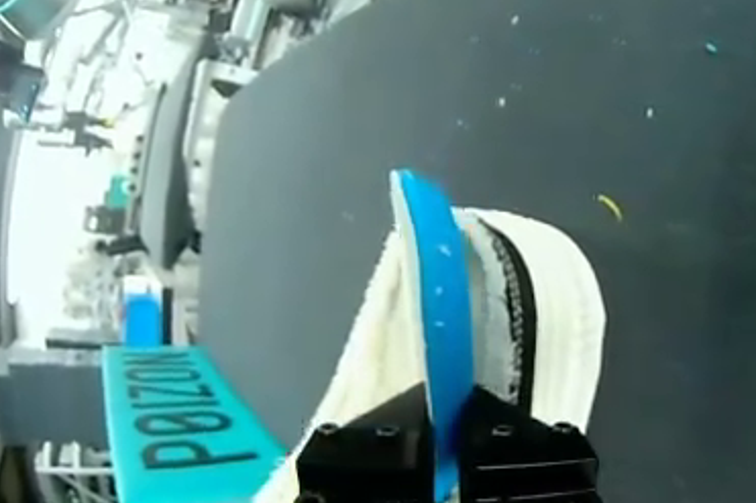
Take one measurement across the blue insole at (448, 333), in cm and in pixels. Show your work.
Physical size ≈ 1.2 cm
Edge pixels: (422, 337), (473, 331)
Size in the image = √((473 − 422)² + (337 − 331)²) = 51 px
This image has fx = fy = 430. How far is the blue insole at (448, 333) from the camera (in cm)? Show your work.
Depth = focal length × physical size / size in the image = 430 × 1.2 / 51 = 10.1 cm
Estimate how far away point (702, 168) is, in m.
0.124
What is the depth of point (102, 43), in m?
1.554
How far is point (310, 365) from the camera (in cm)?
29.5
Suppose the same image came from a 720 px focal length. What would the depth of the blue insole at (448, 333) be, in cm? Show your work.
Depth = focal length × physical size / size in the image = 720 × 1.2 / 51 = 16.9 cm
